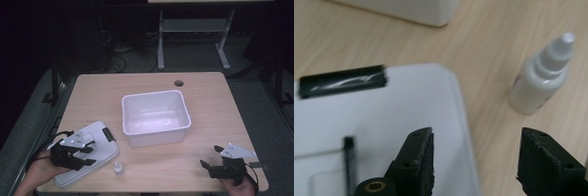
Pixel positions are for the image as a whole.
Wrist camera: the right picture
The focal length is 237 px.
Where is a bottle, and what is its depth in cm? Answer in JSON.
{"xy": [542, 79], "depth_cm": 15.5}
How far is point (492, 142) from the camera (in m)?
0.198
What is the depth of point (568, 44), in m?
0.129
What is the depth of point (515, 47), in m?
0.222
